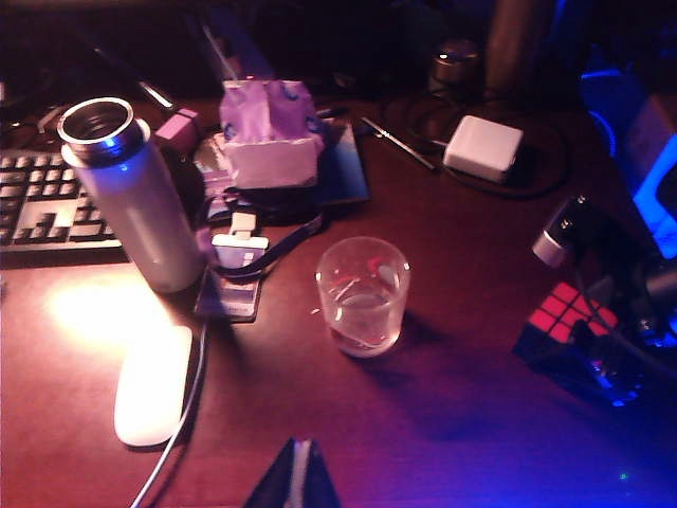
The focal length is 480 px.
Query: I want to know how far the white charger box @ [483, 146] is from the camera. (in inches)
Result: 23.3 in
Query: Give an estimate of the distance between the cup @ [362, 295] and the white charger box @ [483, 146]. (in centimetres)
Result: 25.8 cm
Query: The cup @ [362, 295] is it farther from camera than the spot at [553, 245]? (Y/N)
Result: Y
